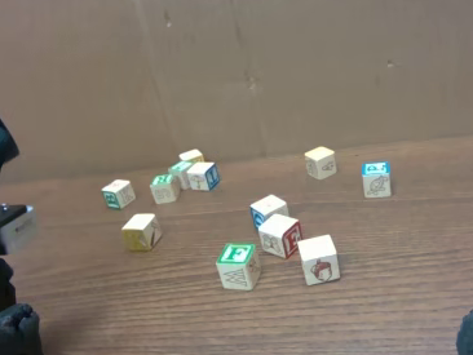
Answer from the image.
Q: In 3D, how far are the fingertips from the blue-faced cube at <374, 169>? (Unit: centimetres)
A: about 40.8 cm
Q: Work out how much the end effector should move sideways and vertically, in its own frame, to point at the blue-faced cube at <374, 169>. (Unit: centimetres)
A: 12.8 cm right / 12.2 cm down
